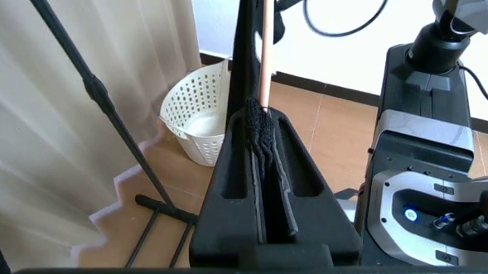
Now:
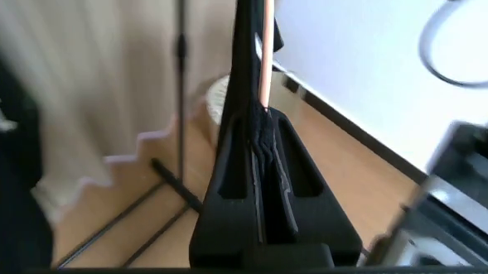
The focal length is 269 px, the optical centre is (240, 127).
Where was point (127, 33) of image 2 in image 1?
[44, 92]
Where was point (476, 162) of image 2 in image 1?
[418, 80]
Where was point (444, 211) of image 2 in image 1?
[407, 140]
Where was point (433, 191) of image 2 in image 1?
[391, 125]
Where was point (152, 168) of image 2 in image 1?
[139, 206]
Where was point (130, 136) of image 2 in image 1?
[104, 186]
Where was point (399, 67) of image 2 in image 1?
[328, 11]
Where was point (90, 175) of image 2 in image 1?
[80, 241]
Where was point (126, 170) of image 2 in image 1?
[115, 219]
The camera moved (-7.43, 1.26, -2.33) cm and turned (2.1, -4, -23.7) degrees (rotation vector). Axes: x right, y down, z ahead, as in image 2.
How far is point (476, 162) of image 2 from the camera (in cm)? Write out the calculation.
In image 1: (418, 80)
Lens distortion: small
With the camera's turn undone = (418, 80) rotated by (-2.1, 4, 23.7) degrees = (448, 171)
Shift in x = 448 - 476 = -28 px
Pixels from centre = 448 - 240 = 208 px
Depth = (focal length * move right - pixels from centre * move ahead) / shift = (269 * (-7.43) - 208 * (-2.33)) / (-28) = (-1998.67 - (-484.64)) / (-28) = -1514.03 / (-28) = 54.1 cm
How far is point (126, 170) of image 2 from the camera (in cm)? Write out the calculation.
In image 1: (115, 219)
Lens distortion: small
With the camera's turn undone = (115, 219) rotated by (-2.1, 4, 23.7) degrees = (108, 173)
Shift in x = 108 - 126 = -18 px
Pixels from centre = 108 - 240 = -132 px
Depth = (focal length * move right - pixels from centre * move ahead) / shift = (269 * (-7.43) - (-132) * (-2.33)) / (-18) = (-1998.67 - 307.56) / (-18) = -2306.23 / (-18) = 128.1 cm
